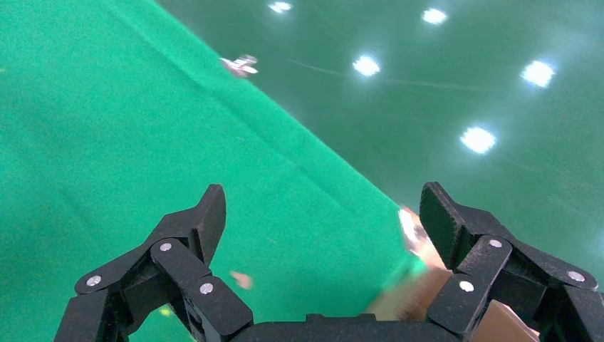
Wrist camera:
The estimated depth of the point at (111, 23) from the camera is 71 cm.
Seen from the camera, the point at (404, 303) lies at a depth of 46 cm.
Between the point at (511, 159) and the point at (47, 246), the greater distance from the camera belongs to the point at (511, 159).
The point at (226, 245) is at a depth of 50 cm.
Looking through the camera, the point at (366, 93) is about 65 cm away.
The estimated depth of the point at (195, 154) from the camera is 57 cm.
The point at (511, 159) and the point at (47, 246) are 83 cm apart.
